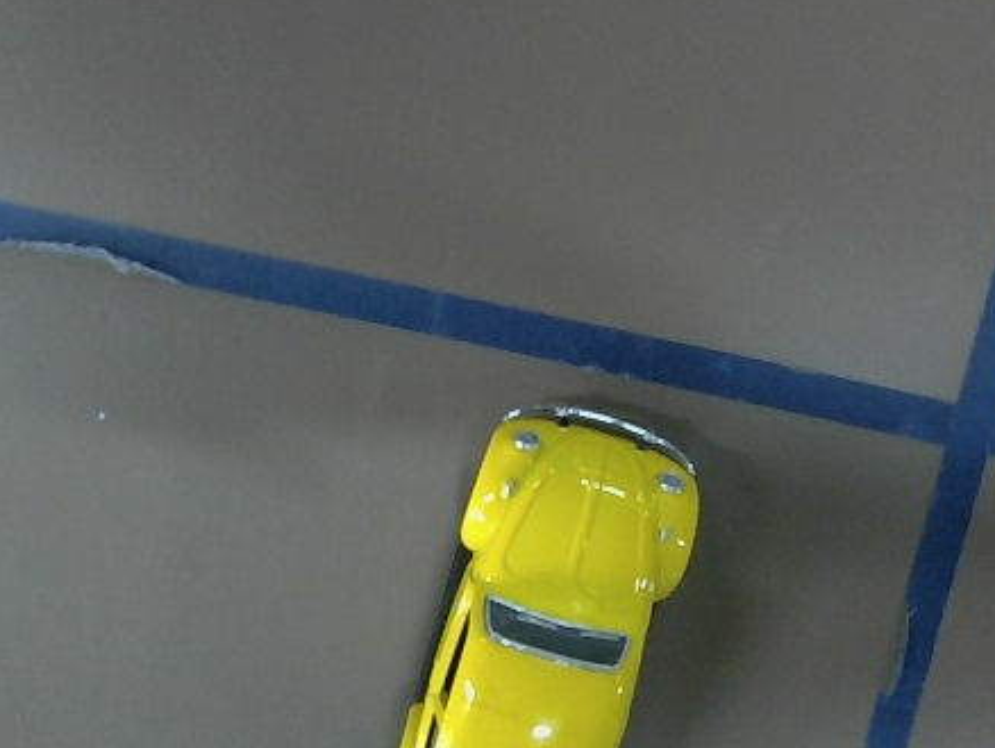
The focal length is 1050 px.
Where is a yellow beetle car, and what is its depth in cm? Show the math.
Pixel: (578, 530)
Edges: (440, 627), (632, 690)
Size in the image = sqrt((632 - 440)^2 + (690 - 627)^2) = 202 px
True size ≈ 4.2 cm
Distance = focal length * true size / size in the image = 1050 * 4.2 / 202 = 21.8 cm
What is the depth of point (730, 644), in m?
0.24
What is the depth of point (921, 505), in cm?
23.7
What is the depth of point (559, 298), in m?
0.23
